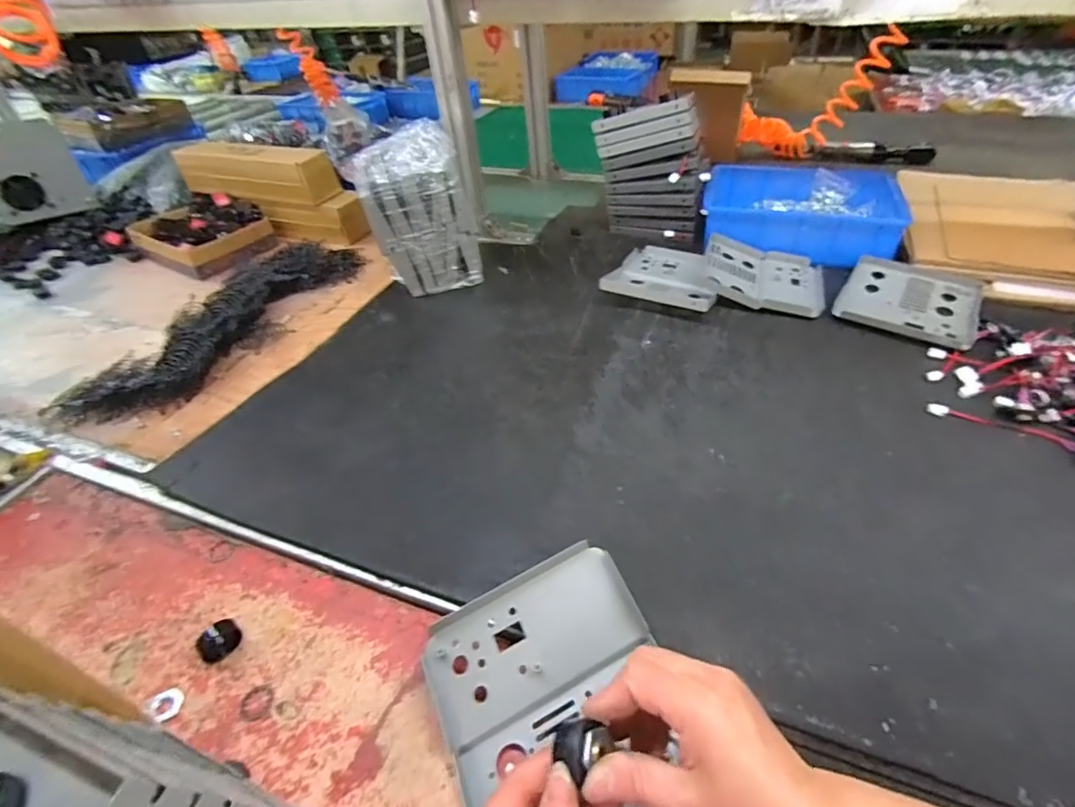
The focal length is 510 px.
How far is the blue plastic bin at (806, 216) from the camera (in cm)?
85.6
